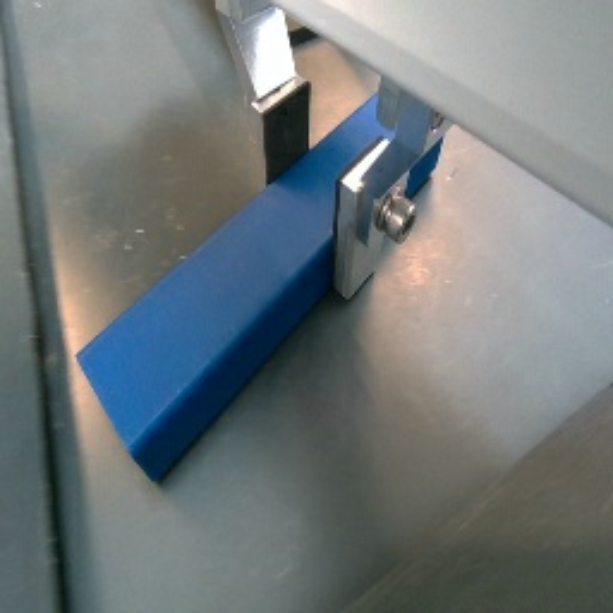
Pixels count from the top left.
How much distance separates the camera from the spot at pixel <264, 305>? Use centimetres.
=> approximately 12.8 cm
Give the depth of the spot at pixel <195, 37> relative to the camera. Use centimetres.
=> approximately 23.5 cm
So how far is the spot at pixel <238, 314> from the spot at pixel <195, 37>? Use centimetres.
=> approximately 17.6 cm
Is the spot at pixel <573, 326> nearer to the camera than the spot at pixel <465, 180>, or the other way round?
=> the spot at pixel <573, 326>
